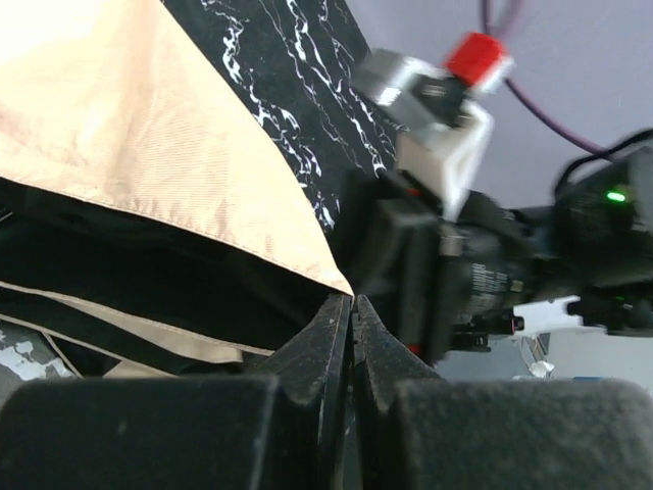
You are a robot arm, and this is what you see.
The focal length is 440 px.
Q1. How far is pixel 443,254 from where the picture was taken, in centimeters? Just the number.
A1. 19.3

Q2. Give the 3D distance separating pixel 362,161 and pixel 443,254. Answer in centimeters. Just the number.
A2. 36.1

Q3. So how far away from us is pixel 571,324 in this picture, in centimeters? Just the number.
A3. 39.6

